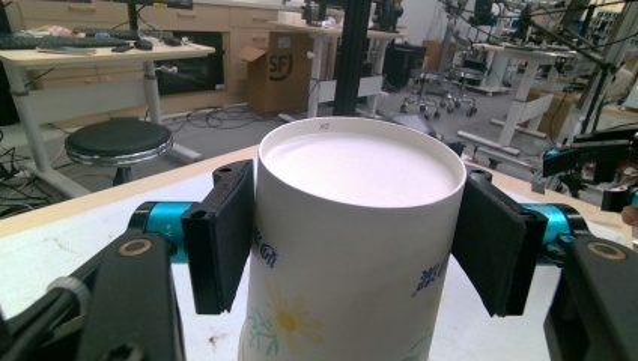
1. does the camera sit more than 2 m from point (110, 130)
No
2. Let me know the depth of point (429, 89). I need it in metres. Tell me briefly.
Estimated at 4.05 m.
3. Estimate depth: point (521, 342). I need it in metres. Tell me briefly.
Its depth is about 0.28 m.
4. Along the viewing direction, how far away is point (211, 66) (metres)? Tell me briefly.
Looks like 2.69 m.
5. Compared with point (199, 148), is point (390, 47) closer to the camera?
No
